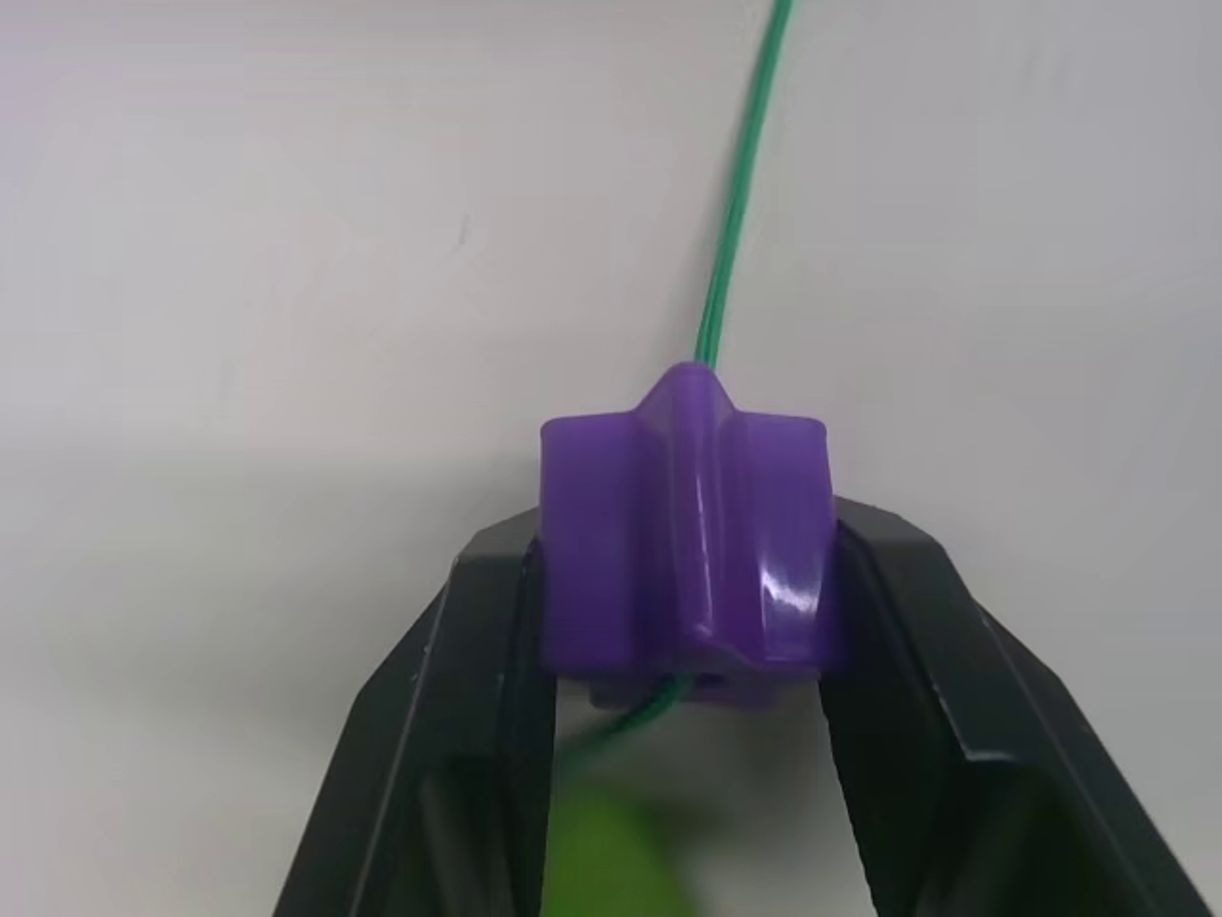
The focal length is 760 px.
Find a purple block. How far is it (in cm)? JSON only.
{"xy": [690, 514], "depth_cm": 7.1}
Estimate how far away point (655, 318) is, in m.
0.105
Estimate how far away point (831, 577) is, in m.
0.076
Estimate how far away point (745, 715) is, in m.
0.087
